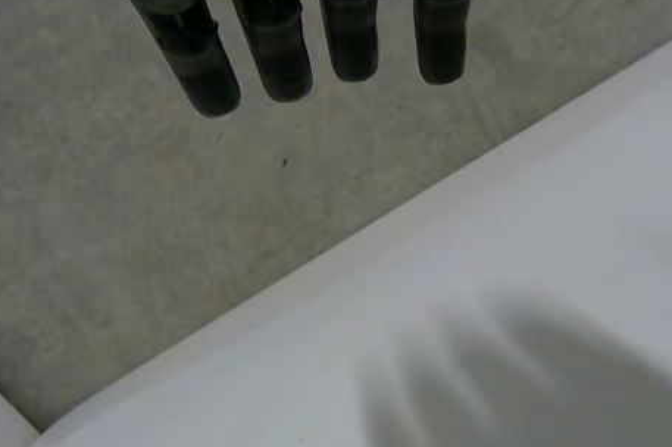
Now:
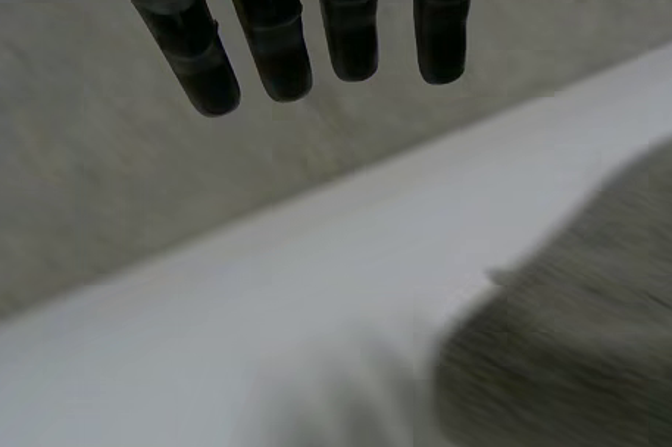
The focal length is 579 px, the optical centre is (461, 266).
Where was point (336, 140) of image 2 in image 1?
[510, 91]
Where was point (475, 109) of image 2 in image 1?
[656, 32]
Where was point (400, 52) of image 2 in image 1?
out of view
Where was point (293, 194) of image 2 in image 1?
[473, 154]
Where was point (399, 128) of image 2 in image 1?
[574, 68]
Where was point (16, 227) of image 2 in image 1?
[232, 218]
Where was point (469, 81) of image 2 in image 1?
[647, 1]
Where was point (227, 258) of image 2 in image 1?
[422, 221]
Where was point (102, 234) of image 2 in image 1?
[302, 217]
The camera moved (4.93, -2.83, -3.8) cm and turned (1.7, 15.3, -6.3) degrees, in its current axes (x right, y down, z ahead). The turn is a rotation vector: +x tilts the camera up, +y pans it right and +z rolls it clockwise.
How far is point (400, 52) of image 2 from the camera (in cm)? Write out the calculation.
In image 1: out of view, so can't triangulate
Depth ≈ 67.0 cm
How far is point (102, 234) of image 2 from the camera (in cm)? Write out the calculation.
In image 1: (302, 217)
Lens distortion: small
Corrected for the turn = (302, 217) rotated by (-1.7, -15.3, 6.3) degrees = (125, 201)
Disparity in y = 201 − 234 = -33 px
Pixels from centre = 201 − 266 = -65 px
Depth = (focal length × move down − pixels from centre × move ahead) ÷ disparity = (579 × (-2.83) − (-65) × (-3.8)) ÷ (-33) = (-1638.57 − 247) ÷ (-33) = -1885.57 ÷ (-33) = 57.1 cm
